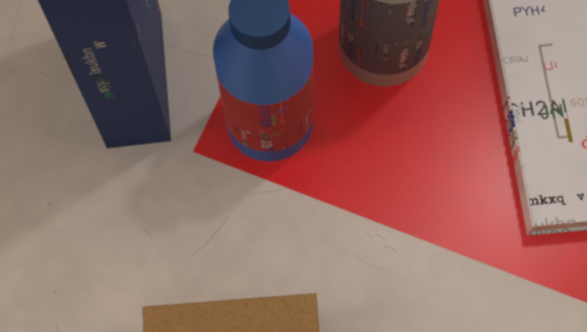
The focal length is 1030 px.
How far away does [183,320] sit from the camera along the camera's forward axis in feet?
1.77

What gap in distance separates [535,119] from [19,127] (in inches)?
12.03

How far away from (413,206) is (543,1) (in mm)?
153

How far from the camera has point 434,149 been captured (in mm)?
611

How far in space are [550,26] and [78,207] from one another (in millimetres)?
301

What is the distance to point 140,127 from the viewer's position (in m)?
0.59

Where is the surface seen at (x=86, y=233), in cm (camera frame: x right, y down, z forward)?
(-11.9, 3.8, 59.6)

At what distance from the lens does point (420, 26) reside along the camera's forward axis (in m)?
0.57

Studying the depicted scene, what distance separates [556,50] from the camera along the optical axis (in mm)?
617

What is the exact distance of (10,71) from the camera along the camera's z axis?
637 millimetres

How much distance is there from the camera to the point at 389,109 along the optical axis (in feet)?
2.04

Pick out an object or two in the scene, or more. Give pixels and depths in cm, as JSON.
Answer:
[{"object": "box", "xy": [105, 27], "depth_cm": 49.0}, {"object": "bottle", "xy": [265, 74], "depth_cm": 52.1}]

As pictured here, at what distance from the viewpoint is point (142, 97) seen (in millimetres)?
561

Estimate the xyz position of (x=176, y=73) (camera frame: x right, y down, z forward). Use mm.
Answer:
(-72, -56, 634)

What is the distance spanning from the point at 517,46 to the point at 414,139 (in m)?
0.08
